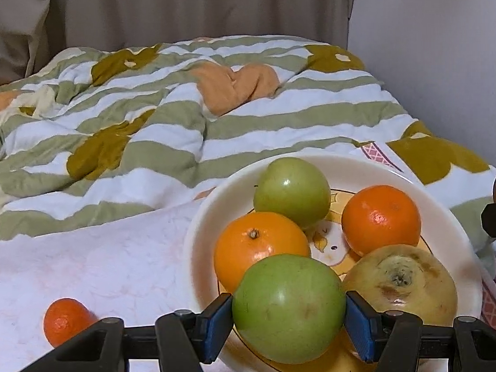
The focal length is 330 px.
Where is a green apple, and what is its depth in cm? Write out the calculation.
Location: (288, 300)
Edge pixels: (240, 282), (337, 333)
Size in the image = sqrt((337 - 240)**2 + (333 - 282)**2) = 110 px
Actual size ~ 4.6 cm
Depth = focal length * actual size / size in the image = 330 * 4.6 / 110 = 13.8 cm
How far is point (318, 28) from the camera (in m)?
1.220
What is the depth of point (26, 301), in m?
0.193
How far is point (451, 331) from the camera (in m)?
0.095
